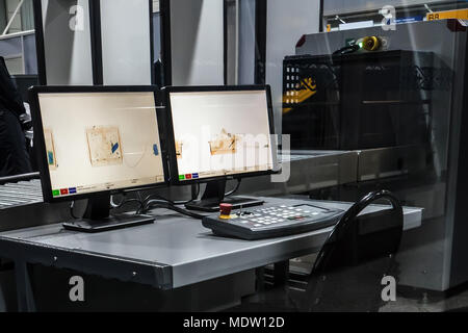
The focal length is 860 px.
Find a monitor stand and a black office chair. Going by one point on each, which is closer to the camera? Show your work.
Monitor stand: pixel (103, 218), depth ≈ 274.3 cm
Black office chair: pixel (347, 263), depth ≈ 221.5 cm
Depths: 221.5 < 274.3
Closer to the camera: black office chair
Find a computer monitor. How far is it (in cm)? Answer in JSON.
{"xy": [97, 147], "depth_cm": 265.8}
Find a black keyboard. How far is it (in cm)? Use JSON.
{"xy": [273, 222], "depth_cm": 260.5}
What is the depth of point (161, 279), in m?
2.22
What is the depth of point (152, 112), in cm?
281.1
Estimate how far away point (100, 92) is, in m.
2.68
